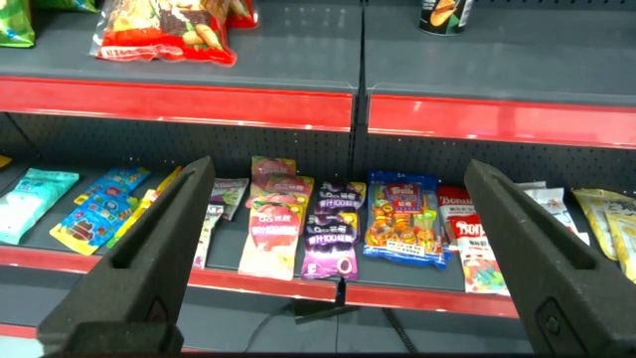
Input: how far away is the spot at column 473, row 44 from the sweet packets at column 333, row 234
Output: 421 mm
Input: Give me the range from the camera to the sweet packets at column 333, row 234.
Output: 685 mm
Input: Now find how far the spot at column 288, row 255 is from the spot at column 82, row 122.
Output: 625 mm
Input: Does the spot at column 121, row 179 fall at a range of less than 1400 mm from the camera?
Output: yep
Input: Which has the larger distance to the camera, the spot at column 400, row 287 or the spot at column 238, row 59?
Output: the spot at column 400, row 287
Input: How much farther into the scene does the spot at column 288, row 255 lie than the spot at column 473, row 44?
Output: 221 mm
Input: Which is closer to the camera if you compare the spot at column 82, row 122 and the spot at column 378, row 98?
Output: the spot at column 378, row 98
